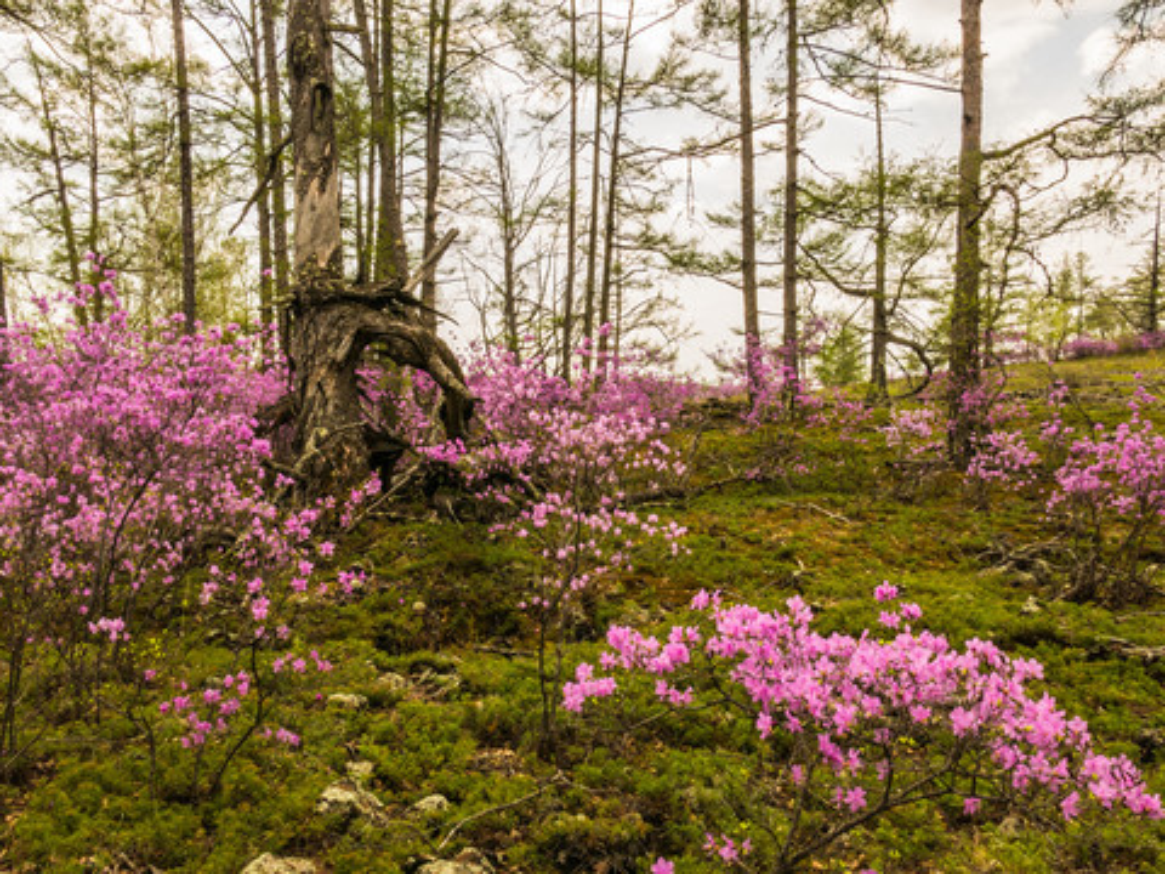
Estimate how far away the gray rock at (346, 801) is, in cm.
311.7
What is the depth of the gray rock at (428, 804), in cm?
318.2
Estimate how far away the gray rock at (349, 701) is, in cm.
402.0
